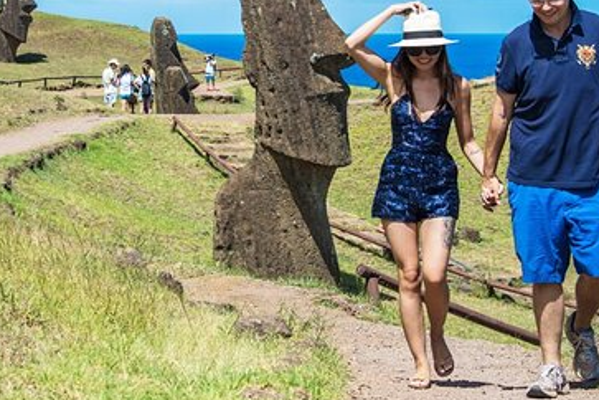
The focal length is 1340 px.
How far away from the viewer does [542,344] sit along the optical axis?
8428mm

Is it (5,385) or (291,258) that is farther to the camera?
(291,258)

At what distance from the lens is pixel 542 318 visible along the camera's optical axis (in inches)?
326

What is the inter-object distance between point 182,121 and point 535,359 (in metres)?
21.5

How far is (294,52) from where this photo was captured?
14.4m

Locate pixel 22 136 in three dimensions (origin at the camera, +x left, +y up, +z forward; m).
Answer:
(5.63, 1.29, 27.08)

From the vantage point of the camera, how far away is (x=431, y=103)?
321 inches

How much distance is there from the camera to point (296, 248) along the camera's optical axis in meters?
15.1

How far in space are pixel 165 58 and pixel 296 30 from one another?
23.2 metres

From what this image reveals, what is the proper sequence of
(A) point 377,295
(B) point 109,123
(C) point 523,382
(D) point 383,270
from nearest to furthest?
1. (C) point 523,382
2. (A) point 377,295
3. (D) point 383,270
4. (B) point 109,123

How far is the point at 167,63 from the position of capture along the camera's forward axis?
37066 mm

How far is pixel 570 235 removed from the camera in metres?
8.00

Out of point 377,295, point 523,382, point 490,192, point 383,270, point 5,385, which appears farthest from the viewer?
point 383,270

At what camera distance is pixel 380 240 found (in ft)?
65.0

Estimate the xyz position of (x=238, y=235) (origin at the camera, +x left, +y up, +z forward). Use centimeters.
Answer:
(69, -40, 1525)

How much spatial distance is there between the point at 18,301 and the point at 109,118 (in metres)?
23.8

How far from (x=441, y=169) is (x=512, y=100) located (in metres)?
0.59

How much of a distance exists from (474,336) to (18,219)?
5.48 m

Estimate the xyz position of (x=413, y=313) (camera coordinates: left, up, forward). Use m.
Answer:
(-0.71, -0.70, 8.38)

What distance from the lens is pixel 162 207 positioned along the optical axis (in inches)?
896

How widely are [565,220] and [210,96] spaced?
35.0 m

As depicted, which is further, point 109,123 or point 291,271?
point 109,123

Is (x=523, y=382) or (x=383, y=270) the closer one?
(x=523, y=382)
